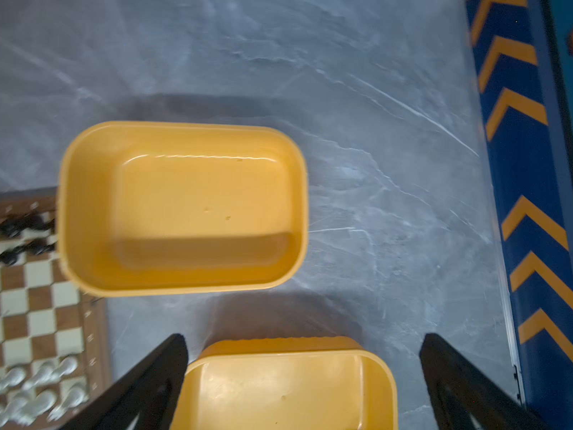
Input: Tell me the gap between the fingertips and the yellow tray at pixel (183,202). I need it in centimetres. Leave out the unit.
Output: 26.9
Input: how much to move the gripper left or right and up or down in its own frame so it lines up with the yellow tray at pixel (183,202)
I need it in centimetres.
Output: 15.0 to the left / 4.4 down
